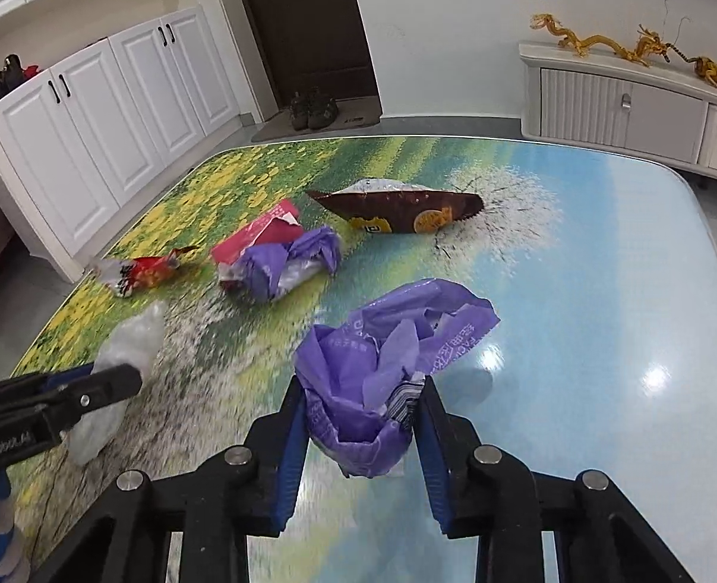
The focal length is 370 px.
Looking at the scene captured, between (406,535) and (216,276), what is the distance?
0.737 feet

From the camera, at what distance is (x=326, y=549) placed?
0.123 m

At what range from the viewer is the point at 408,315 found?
0.136 metres

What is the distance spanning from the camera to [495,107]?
48.55 inches

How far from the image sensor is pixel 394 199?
23.1 cm

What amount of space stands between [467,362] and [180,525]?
14.4 cm

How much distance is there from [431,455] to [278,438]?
39mm

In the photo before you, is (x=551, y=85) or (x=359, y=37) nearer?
(x=551, y=85)

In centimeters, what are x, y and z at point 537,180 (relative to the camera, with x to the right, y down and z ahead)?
(14.5, -9.0, 26.2)

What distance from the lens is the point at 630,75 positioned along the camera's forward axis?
27.09 inches

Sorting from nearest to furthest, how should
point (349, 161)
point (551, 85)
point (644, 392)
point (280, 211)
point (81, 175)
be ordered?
point (644, 392) < point (280, 211) < point (349, 161) < point (551, 85) < point (81, 175)

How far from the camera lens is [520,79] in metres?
1.102

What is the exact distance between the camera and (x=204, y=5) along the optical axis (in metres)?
1.577

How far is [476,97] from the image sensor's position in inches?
48.66

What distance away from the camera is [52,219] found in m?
1.183

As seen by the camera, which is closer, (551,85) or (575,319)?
(575,319)

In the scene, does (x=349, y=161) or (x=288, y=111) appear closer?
(x=349, y=161)

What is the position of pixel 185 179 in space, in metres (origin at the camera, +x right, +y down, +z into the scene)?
(-0.240, -0.155, 0.450)

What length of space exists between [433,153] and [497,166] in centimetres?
6.6

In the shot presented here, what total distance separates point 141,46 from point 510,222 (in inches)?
81.67

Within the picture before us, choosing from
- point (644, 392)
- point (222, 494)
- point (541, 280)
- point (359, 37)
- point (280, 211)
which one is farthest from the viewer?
point (359, 37)

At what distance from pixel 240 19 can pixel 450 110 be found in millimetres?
1513

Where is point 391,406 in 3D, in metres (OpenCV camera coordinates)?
(0.009, 0.033, 0.101)
